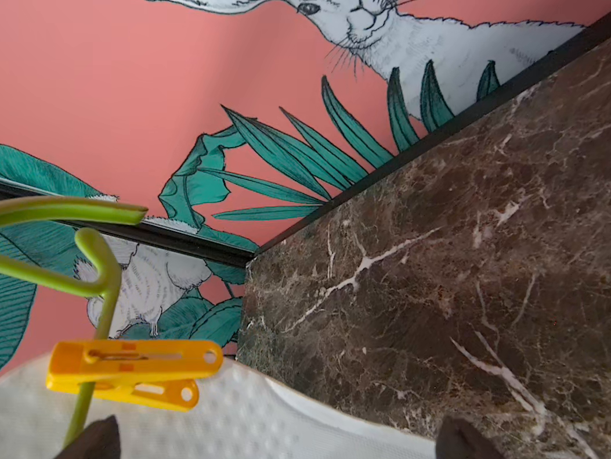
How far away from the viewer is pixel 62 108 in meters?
0.432

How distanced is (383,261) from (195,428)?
0.931 feet

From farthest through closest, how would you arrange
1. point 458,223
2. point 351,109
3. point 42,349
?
point 42,349 > point 351,109 > point 458,223

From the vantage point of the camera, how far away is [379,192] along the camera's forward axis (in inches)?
17.30

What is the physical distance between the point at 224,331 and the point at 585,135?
627 millimetres

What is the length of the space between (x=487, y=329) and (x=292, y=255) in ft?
1.083

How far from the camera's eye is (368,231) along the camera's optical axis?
1.440 ft

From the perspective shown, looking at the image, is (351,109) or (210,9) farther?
(351,109)

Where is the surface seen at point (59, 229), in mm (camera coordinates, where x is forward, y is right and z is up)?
(635, -423, 0)

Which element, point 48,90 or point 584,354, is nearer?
point 584,354

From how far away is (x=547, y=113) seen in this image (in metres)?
0.292

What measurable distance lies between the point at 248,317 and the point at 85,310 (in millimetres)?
271

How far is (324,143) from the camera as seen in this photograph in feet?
1.489

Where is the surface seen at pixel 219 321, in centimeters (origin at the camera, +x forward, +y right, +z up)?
(74.0, -16.7, -16.2)

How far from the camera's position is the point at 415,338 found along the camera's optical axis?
0.349 metres

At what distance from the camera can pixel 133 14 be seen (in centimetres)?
31.9

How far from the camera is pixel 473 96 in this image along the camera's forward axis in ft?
1.234

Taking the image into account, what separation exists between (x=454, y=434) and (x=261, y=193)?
1.612 feet

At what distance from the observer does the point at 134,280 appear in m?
0.677

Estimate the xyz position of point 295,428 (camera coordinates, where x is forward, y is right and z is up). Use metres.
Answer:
(0.172, -0.005, -0.080)

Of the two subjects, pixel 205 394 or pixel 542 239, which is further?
pixel 542 239

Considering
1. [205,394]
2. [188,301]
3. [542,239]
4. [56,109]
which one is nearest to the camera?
[205,394]

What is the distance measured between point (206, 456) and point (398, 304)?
0.253m
